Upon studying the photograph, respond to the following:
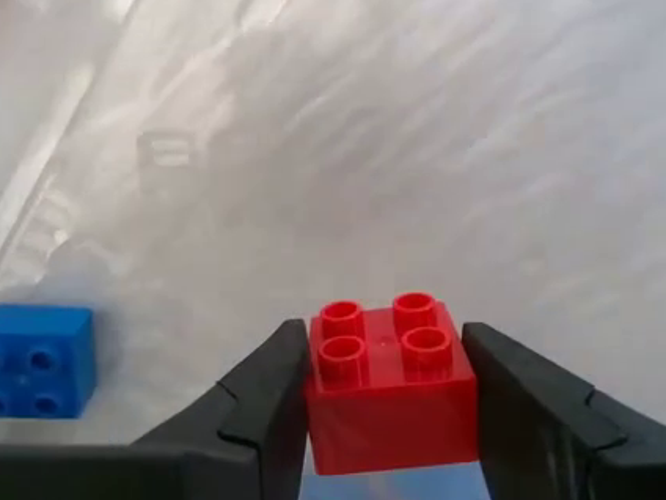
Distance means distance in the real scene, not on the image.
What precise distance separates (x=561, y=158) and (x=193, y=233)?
0.127 meters

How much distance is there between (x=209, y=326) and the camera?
7.06 inches

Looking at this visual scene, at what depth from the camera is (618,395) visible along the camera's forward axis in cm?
21.1

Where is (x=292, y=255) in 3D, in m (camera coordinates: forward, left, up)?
(0.175, 0.014, -0.002)

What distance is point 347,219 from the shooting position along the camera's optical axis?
0.569ft

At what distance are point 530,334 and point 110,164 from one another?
16.2 centimetres

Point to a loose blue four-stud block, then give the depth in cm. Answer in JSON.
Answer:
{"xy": [29, 359], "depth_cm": 14.9}

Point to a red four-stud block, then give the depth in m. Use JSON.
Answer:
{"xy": [390, 384], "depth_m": 0.086}

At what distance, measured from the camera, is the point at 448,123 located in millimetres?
167

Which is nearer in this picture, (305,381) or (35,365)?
(305,381)

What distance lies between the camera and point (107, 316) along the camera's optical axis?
174 millimetres

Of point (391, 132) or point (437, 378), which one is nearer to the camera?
point (437, 378)

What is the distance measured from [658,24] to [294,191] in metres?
0.129

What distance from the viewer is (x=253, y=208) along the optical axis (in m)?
0.168

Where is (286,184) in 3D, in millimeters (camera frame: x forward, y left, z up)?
(167, 15, 21)

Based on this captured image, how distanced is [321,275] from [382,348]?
0.272 ft

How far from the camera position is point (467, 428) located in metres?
0.088

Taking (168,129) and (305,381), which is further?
(168,129)

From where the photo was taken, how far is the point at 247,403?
6.9cm
